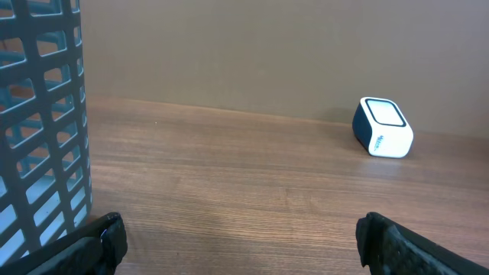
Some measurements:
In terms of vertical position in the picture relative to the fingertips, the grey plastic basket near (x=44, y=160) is further up.
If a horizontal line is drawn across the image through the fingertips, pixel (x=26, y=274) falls below it.
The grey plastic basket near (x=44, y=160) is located 163 mm from the end effector's fingertips.
